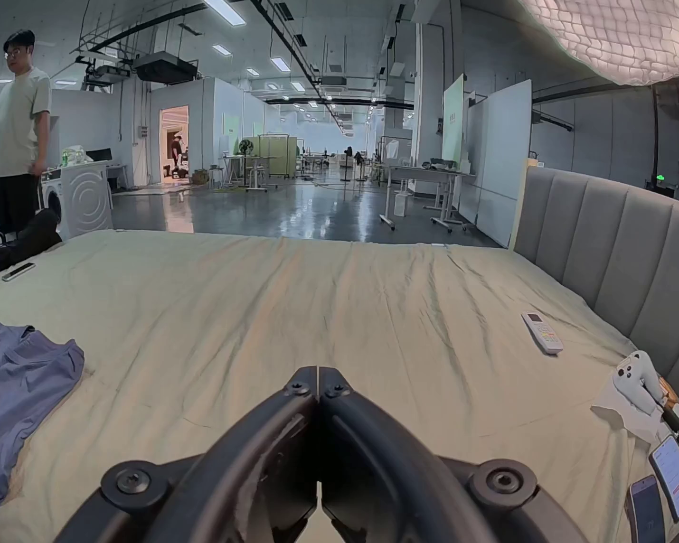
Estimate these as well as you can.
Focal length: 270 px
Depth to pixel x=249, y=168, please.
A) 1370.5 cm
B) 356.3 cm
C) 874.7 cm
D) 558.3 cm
D
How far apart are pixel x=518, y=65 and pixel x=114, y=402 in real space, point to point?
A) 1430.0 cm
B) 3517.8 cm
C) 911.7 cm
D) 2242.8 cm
C
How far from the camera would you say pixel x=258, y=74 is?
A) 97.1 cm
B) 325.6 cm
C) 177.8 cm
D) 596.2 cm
D
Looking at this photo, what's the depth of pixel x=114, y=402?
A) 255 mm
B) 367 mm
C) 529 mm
A
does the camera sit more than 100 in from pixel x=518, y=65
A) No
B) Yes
B
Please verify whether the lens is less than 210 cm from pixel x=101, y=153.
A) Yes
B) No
B
